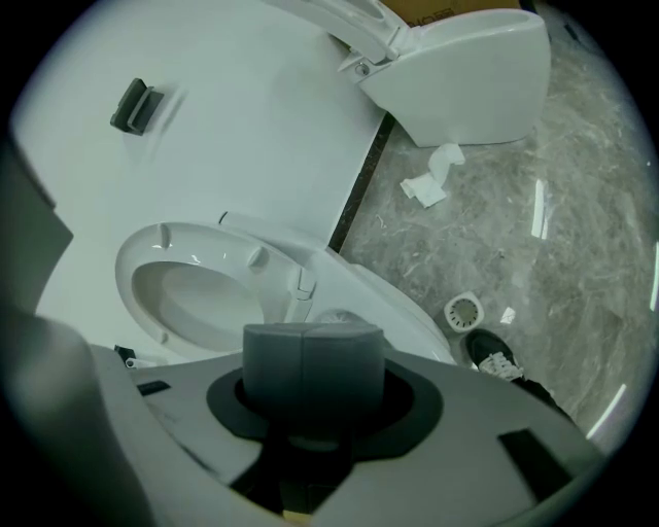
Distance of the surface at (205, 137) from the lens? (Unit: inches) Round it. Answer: The camera is 14in from the surface at (205, 137).
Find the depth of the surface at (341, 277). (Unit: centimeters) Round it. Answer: The camera is 29cm from the surface at (341, 277).
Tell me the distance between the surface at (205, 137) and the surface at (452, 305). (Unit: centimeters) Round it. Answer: About 95cm, straight-line.
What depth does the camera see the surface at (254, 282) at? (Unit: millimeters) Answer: About 283mm from the camera.
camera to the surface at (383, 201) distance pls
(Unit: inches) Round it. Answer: The depth is 28in.
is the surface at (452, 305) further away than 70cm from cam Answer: no
